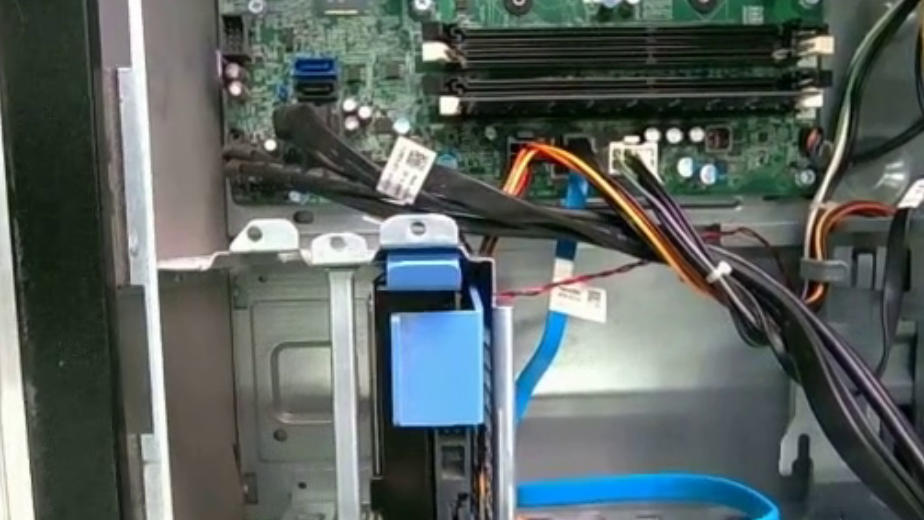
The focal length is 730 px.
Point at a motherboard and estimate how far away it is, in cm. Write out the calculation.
Position in the image: (474, 13)
Endpoints: (223, 35), (825, 35)
Size in the image = 825 - 223 = 602 px
Actual size ≈ 23.5 cm
Depth = focal length * actual size / size in the image = 730 * 23.5 / 602 = 28.5 cm
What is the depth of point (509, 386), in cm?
17.7
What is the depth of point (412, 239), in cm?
16.0
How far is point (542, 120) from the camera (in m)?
0.291
